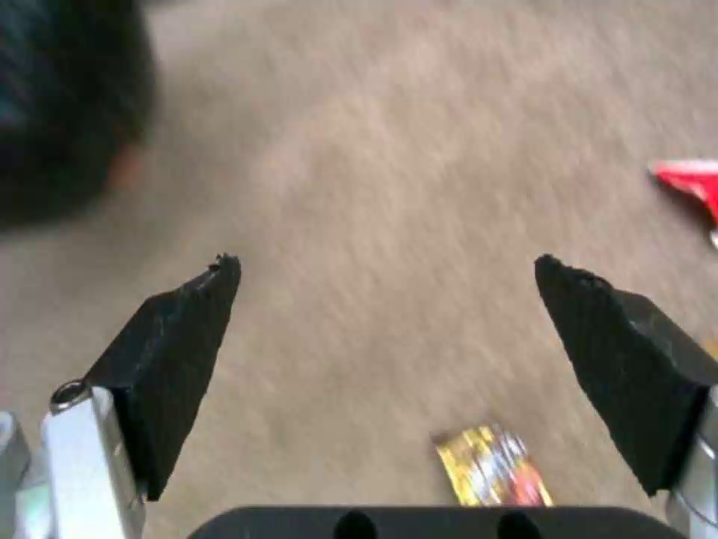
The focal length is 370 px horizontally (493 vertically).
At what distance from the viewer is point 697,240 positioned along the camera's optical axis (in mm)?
431

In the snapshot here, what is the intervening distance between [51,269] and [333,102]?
1.236 ft

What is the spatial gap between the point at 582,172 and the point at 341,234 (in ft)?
1.06

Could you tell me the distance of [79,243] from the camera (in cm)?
41.9

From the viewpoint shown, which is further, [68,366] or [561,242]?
[561,242]

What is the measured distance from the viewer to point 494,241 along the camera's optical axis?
427mm

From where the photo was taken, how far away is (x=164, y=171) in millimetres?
465

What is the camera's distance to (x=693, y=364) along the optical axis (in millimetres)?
74

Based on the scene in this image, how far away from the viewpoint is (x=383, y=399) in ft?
1.15

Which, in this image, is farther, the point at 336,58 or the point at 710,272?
the point at 336,58

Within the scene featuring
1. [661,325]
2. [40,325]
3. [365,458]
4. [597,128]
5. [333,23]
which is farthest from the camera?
[333,23]

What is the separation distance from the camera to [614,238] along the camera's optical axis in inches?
16.95

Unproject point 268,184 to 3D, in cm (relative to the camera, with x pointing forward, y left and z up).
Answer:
(45.9, 11.4, 8.2)

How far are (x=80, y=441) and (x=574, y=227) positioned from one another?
0.49 m

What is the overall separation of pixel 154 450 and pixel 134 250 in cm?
40.8

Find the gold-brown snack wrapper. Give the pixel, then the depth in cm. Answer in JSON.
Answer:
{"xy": [493, 464], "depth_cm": 31.9}

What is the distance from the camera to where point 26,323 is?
377 millimetres

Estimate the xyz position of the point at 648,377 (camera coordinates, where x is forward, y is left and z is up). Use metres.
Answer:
(0.080, -0.064, -0.018)
